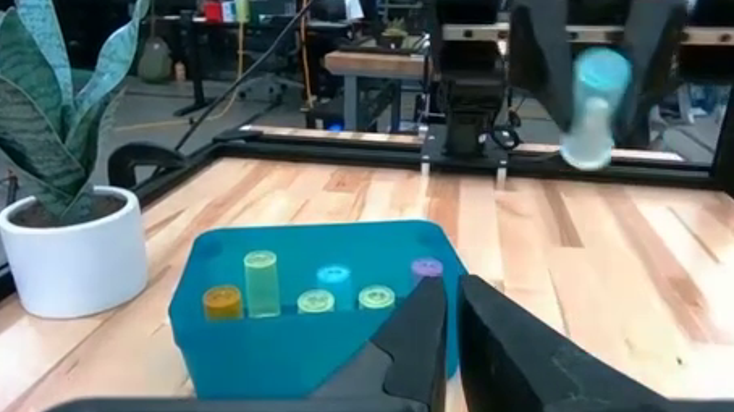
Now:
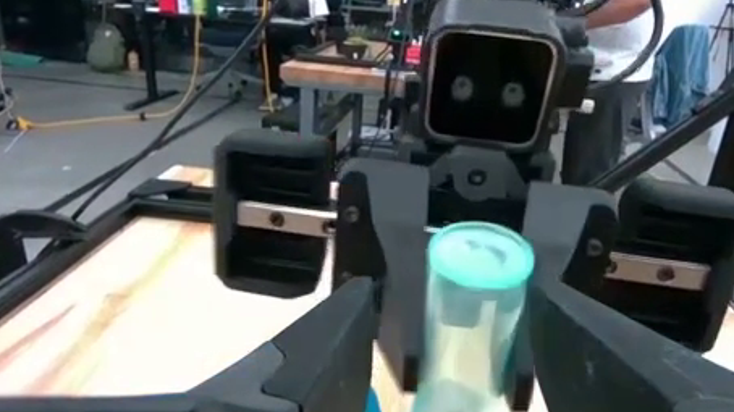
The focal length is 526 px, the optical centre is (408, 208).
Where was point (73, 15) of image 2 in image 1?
hidden
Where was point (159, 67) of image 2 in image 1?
[205, 76]
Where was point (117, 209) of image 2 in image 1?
[206, 148]
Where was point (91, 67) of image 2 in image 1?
[141, 78]
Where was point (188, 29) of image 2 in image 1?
[230, 41]
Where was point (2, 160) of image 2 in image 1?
hidden
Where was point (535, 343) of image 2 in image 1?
on the gripper
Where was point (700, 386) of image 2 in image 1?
on the gripper
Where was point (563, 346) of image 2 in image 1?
on the gripper
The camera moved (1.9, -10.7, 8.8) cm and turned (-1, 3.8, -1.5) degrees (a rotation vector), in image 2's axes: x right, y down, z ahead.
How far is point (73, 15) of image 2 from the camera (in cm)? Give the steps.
In image 1: hidden, so can't triangulate
Depth ≈ 426.5 cm
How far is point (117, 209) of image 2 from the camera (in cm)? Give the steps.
In image 1: (206, 148)
Lens distortion: small
Without the rotation = (206, 148) rotated by (1, -3.8, 1.5) degrees = (166, 131)
Parallax in y = 131 − 209 = -78 px
Pixels from centre = 131 − 208 = -77 px
Depth = (focal length × move down − pixels from centre × move ahead) / parallax = (526 × (-10.7) − (-77) × 8.8) / (-78) = (-5628.2 − (-677.6)) / (-78) = -4950.6 / (-78) = 63.5 cm
